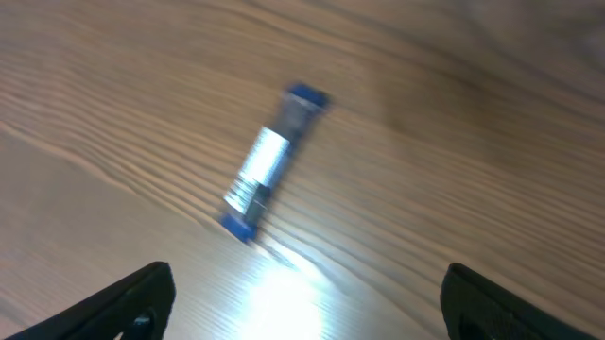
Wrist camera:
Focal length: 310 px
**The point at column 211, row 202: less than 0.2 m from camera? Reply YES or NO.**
NO

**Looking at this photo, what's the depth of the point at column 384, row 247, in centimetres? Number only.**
24.9

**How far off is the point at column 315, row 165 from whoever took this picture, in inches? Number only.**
10.4

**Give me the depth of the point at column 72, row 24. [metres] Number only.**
0.334

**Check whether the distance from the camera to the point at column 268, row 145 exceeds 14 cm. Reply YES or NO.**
YES

